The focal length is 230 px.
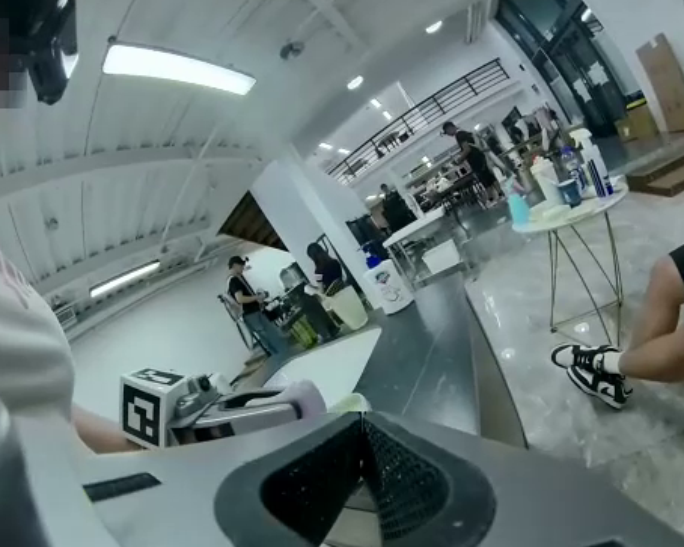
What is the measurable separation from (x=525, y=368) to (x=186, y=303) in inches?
214.94

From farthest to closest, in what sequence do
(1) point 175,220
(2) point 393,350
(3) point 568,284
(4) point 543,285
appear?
(1) point 175,220
(4) point 543,285
(3) point 568,284
(2) point 393,350

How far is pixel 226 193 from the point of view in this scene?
3467 mm

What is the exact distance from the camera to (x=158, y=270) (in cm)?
398.7

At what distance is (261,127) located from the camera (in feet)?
8.81

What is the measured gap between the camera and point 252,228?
185.84 inches

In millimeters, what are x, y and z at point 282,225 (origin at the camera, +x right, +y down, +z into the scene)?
(-918, -747, 3485)

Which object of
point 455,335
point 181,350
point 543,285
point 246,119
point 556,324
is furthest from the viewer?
point 181,350

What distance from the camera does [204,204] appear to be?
3462 mm

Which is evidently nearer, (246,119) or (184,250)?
(246,119)

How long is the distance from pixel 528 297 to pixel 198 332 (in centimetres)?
535.8

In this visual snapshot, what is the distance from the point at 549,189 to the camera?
0.65m

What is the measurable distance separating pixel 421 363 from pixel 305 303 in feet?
1.41

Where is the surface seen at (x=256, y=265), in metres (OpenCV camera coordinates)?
(-1.930, -0.188, 5.073)

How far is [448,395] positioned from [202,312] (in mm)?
5352

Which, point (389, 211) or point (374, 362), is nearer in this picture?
point (374, 362)

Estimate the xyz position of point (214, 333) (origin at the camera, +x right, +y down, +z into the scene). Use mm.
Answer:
(-2755, 1238, 4499)

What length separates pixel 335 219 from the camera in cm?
288.8

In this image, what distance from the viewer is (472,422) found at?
0.16 meters

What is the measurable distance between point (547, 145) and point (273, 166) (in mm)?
4258

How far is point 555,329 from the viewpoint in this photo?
3.098 ft

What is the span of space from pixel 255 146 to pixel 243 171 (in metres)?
0.41

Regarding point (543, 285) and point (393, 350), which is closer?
point (393, 350)
